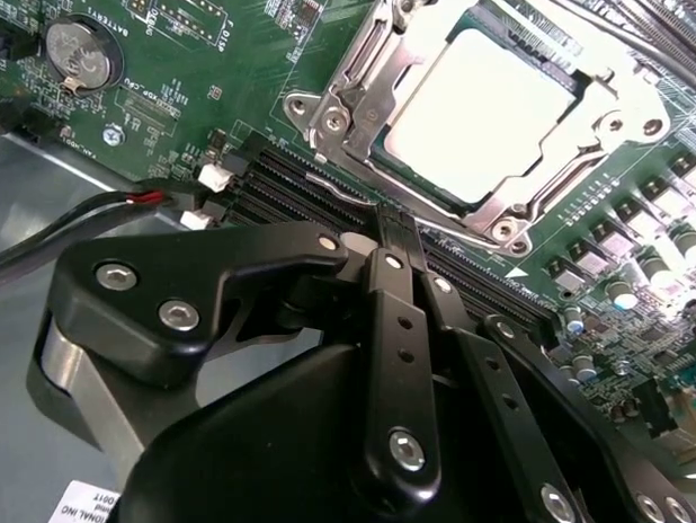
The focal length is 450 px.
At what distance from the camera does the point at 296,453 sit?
6.4 centimetres

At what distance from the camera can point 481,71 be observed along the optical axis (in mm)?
123

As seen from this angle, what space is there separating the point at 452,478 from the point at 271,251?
2.28 inches

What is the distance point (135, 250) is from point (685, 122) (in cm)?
15.3

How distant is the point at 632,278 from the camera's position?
166 millimetres

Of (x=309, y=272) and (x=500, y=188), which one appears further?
(x=500, y=188)

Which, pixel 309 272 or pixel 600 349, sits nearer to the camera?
pixel 309 272

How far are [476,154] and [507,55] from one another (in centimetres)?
2.9

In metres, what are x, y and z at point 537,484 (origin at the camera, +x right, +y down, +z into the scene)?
(0.029, 0.034, 0.067)

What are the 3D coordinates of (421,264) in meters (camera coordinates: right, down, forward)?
(0.022, 0.001, 0.131)

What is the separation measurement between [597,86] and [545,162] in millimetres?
25

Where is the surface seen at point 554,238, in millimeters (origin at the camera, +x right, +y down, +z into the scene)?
(75, -8, 161)

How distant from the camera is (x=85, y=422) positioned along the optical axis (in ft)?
0.245

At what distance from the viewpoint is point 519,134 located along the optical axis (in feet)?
0.435

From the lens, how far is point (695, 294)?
0.551 feet

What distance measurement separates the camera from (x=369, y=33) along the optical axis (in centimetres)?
12.3

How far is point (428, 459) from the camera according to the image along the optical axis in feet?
0.212

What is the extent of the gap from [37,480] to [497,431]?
102mm

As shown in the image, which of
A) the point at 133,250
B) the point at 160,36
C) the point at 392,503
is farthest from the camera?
the point at 160,36

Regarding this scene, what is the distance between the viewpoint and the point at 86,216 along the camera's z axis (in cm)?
12.4

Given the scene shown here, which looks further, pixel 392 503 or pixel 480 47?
pixel 480 47

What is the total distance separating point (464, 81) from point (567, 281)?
0.085 metres

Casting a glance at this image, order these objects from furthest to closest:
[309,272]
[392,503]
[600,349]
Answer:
1. [600,349]
2. [309,272]
3. [392,503]
